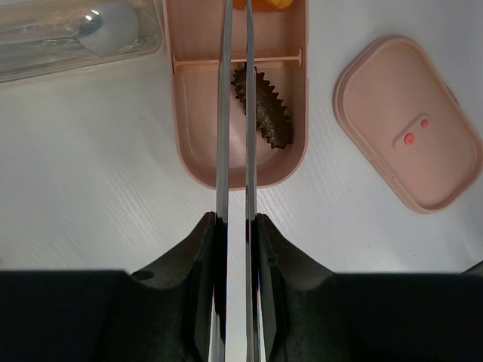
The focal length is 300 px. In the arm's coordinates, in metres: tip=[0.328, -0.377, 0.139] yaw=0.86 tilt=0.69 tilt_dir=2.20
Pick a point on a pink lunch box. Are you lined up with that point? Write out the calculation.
Pink lunch box: at (200, 151)
Spot straight below the gripper: (214, 178)
Gap right in the picture ≈ -0.014 m
Gap up in the picture ≈ 0.025 m
Picture right, in the arm's axes = (cos(yaw), sin(yaw)) = (cos(0.86), sin(0.86)) = (0.652, 0.758)
Picture up, in the arm's axes = (-sin(yaw), cos(yaw)) = (-0.758, 0.652)
Move = gap right × picture right + gap up × picture up = -0.014 × (0.652, 0.758) + 0.025 × (-0.758, 0.652) = (-0.028, 0.006) m
Goal = tip + move = (0.328, -0.377) + (-0.028, 0.006) = (0.300, -0.371) m
Length of the move = √((-0.028)² + 0.006²) = 0.029 m
Lined up (within 0.02 m)? 0.029 ≥ 0.02, so no
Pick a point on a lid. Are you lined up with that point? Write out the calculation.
Lid: at (411, 124)
Spot straight below the gripper: (214, 178)
Gap right in the picture ≈ 0.192 m
Gap up in the picture ≈ 0.050 m
Picture right, in the arm's axes = (cos(yaw), sin(yaw)) = (cos(0.86), sin(0.86)) = (0.652, 0.758)
Picture up, in the arm's axes = (-sin(yaw), cos(yaw)) = (-0.758, 0.652)
Move = gap right × picture right + gap up × picture up = 0.192 × (0.652, 0.758) + 0.050 × (-0.758, 0.652) = (0.087, 0.178) m
Goal = tip + move = (0.328, -0.377) + (0.087, 0.178) = (0.415, -0.199) m
Length of the move = √(0.087² + 0.178²) = 0.198 m
Lined up (within 0.02 m)? 0.198 ≥ 0.02, so no
